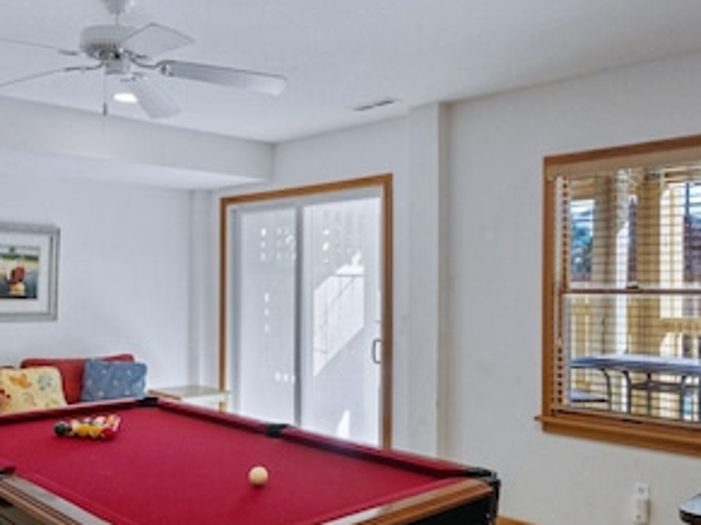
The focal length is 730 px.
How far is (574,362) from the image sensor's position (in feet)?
13.0

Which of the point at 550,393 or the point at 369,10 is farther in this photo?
the point at 550,393

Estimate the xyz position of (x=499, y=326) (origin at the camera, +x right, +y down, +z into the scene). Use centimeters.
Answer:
(86, 38, 426)

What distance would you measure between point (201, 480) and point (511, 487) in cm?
239

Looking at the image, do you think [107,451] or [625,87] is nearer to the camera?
[107,451]

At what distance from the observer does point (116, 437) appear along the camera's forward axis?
119 inches

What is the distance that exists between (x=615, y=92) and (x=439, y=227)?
122cm

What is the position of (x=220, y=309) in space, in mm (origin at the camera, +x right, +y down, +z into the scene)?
(-1136, 418, 6280)

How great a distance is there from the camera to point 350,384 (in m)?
5.27

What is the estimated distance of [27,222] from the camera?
546 centimetres

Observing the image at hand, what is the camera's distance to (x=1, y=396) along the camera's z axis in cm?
481

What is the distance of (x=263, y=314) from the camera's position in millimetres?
5990

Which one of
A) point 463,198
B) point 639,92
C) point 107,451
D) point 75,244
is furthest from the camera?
point 75,244

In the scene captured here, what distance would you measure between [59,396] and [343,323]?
208 cm

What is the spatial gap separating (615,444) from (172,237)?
4.13m

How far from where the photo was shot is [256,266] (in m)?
6.08

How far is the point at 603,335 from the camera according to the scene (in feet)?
12.7

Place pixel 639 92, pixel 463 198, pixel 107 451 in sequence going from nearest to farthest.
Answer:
pixel 107 451 < pixel 639 92 < pixel 463 198

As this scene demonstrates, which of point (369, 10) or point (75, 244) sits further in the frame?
point (75, 244)

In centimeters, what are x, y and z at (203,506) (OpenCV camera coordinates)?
(-43, 71, 207)

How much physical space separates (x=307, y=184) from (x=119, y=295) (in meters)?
1.88

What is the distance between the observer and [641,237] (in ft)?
12.3

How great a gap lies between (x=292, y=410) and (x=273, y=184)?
5.91 feet
